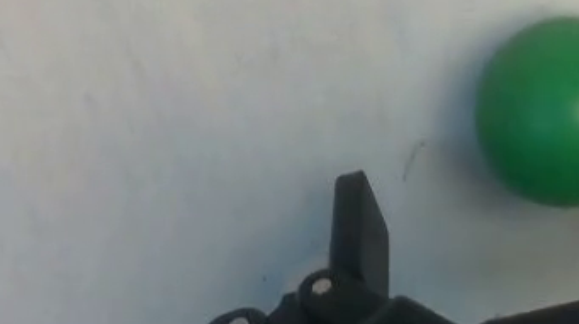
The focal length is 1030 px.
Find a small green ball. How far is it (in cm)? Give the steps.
Pixel: (567, 109)
Edges: (567, 16), (567, 206)
Span in the image = 206 − 16 = 190 px
Actual span ≈ 4.4 cm
Distance from the camera = focal length × actual span / span in the image = 1030 × 4.4 / 190 = 23.9 cm
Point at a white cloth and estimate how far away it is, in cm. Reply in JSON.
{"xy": [82, 68], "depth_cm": 25.8}
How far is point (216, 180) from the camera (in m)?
0.277
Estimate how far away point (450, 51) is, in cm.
25.8
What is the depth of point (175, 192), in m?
0.279
